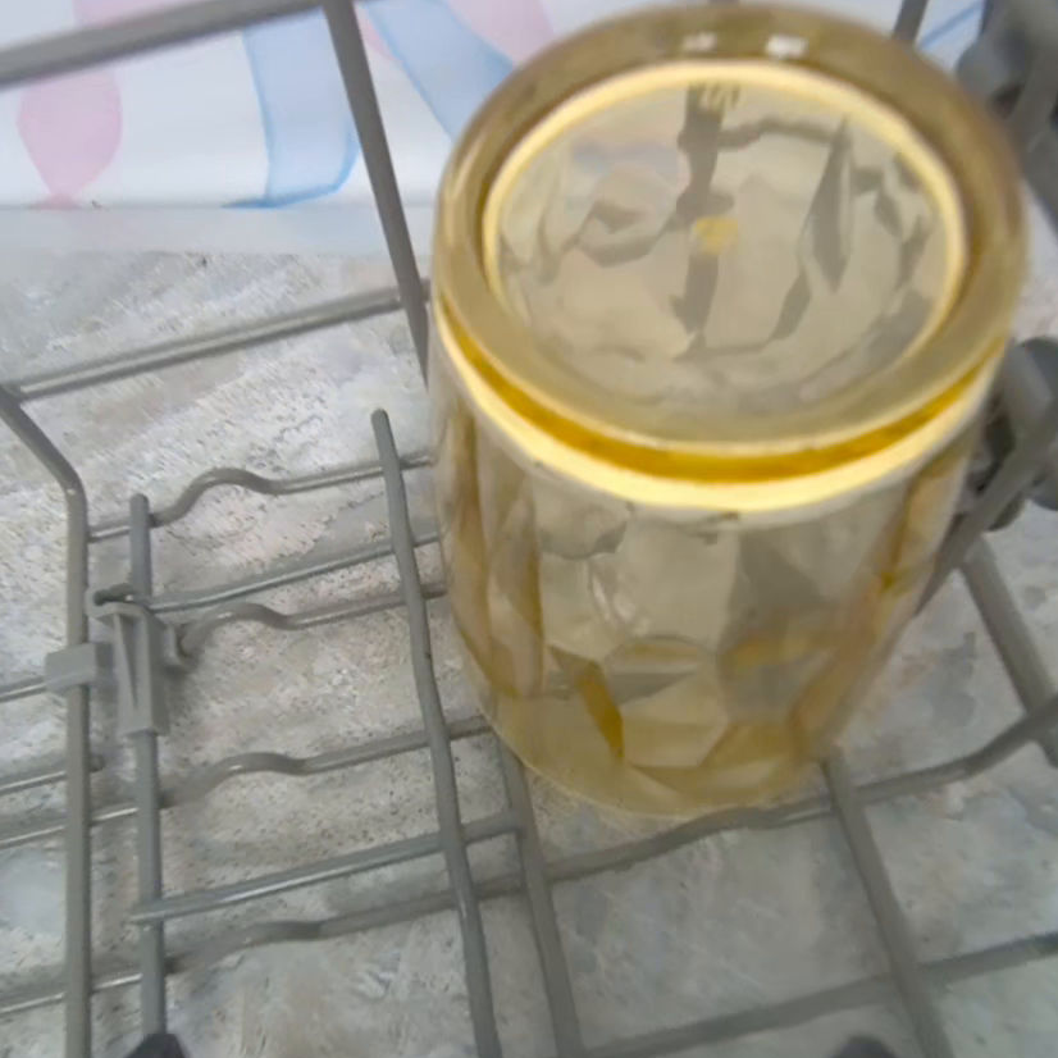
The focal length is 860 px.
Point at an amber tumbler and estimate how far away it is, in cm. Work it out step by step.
Location: (732, 211)
Edge pixels: (434, 339), (965, 472)
Size in pixels = sqrt((965 - 434)^2 + (472 - 339)^2) = 547 px
Actual size ≈ 5.7 cm
Depth = focal length * actual size / size in pixels = 860 * 5.7 / 547 = 9.0 cm
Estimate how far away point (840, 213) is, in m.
0.09
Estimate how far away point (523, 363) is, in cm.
8.6
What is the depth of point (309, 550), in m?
0.19
